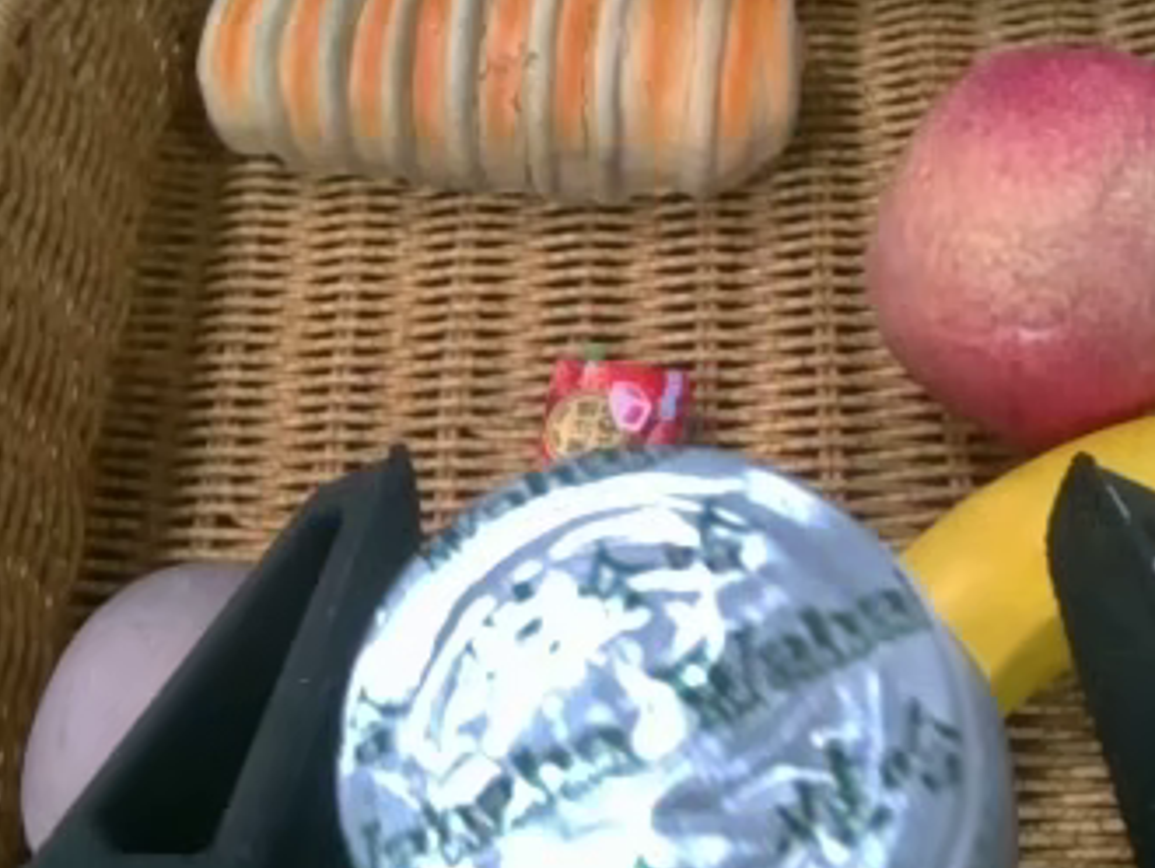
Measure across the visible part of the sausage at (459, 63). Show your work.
True size: about 14.6 cm
Opposite edges: (197, 63), (799, 63)
Size in the image = 799 - 197 = 602 px
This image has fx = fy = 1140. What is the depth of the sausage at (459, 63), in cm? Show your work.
Depth = focal length * true size / size in the image = 1140 * 14.6 / 602 = 27.6 cm
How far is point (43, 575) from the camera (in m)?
0.25
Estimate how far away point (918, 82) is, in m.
0.29
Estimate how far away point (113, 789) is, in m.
0.08
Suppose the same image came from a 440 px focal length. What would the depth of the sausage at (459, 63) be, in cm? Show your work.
Depth = focal length * true size / size in the image = 440 * 14.6 / 602 = 10.7 cm
